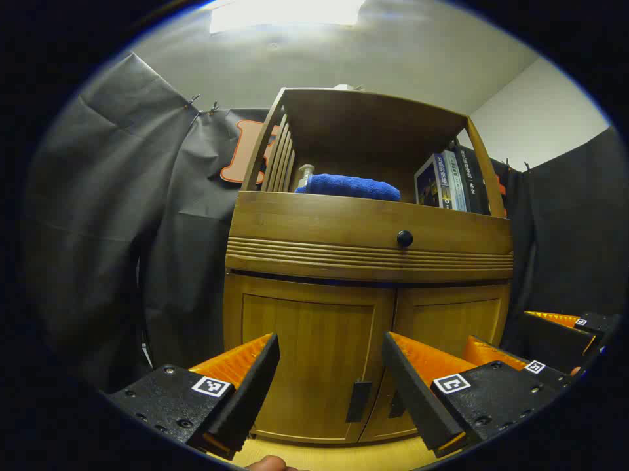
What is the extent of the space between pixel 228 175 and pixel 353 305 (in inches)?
27.74

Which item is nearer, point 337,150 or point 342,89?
point 342,89

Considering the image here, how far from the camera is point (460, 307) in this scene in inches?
11.19

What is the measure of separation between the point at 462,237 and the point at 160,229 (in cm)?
79.6

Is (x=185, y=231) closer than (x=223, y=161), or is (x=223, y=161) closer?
(x=185, y=231)

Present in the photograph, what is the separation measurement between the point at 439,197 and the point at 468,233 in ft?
0.634

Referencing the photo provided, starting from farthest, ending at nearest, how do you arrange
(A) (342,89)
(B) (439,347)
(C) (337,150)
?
(C) (337,150), (A) (342,89), (B) (439,347)

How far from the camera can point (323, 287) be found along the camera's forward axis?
29.7cm

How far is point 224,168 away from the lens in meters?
0.737

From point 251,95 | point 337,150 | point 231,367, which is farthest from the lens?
point 251,95

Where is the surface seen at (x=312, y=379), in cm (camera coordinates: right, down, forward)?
(-1.0, 28.0, 28.0)

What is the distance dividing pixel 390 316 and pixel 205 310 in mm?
607

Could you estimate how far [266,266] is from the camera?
0.297 m

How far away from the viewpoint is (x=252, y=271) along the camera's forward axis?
11.70 inches

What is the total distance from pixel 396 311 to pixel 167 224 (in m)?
0.698

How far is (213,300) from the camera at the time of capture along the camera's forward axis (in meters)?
0.636

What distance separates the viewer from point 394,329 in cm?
28.6

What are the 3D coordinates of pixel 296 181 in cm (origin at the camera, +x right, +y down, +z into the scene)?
(-6.5, -21.6, 71.6)

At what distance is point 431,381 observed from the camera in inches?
2.60

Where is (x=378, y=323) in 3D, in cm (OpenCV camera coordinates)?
(9.7, 15.6, 28.9)

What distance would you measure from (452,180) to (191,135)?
981 millimetres

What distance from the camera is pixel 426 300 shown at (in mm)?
289

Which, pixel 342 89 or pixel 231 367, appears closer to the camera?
pixel 231 367
